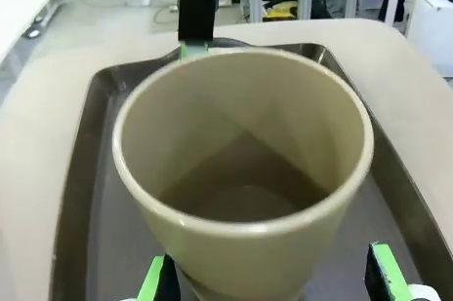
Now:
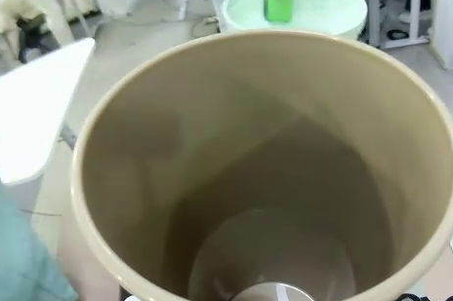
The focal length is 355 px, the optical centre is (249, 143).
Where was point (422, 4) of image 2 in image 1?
[396, 14]
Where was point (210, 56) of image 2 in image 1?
moved
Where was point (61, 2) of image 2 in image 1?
out of view
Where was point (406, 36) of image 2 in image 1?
hidden
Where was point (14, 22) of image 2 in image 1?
out of view
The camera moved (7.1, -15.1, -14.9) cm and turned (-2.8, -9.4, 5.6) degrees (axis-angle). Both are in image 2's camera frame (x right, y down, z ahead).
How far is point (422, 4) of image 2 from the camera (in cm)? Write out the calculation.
Match in image 1: (396, 14)
Lens distortion: too large to triangulate
Estimated depth ≈ 227.6 cm
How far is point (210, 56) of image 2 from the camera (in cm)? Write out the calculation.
Match in image 1: it moved, so can't triangulate
Estimated depth ≈ 11.6 cm
